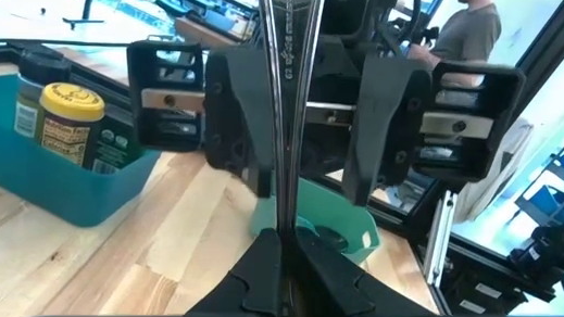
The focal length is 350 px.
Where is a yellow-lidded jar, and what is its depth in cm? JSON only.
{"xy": [72, 104], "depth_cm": 28.8}
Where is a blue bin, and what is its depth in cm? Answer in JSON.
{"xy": [82, 194], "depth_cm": 30.5}
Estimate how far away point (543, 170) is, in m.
3.565
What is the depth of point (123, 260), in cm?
31.7
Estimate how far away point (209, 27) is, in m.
1.784
